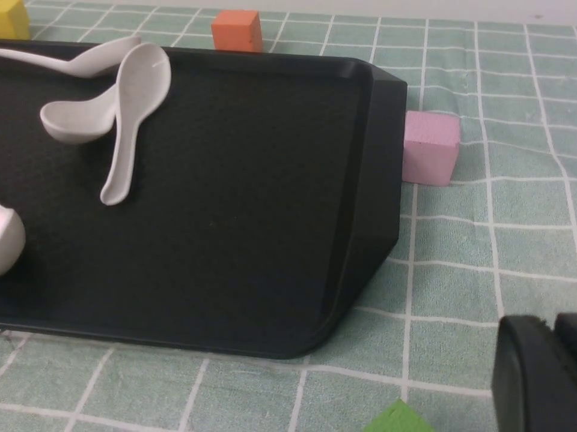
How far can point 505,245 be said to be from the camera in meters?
0.307

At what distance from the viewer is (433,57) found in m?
0.487

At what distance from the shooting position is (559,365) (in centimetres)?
8.9

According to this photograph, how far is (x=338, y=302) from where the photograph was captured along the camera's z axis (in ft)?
0.876

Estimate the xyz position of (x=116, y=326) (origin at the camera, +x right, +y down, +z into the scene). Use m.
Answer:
(-0.088, 0.057, 0.288)

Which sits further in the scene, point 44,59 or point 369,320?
point 44,59

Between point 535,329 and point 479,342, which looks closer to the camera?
point 535,329

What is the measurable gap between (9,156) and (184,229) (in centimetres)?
15.9

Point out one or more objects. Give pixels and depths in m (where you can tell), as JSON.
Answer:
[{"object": "green block", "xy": [398, 420]}, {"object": "tray", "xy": [242, 197], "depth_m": 0.356}]

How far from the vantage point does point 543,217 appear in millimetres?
320

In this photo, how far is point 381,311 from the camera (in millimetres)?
282

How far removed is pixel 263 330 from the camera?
0.911 feet

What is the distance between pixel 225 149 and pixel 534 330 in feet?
1.049

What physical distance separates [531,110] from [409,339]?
24.2cm

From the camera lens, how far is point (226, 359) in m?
0.268

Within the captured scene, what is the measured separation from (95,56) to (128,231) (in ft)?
0.660

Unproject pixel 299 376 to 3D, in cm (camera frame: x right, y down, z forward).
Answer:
(0.5, 7.6, 25.8)

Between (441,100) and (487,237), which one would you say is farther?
(441,100)
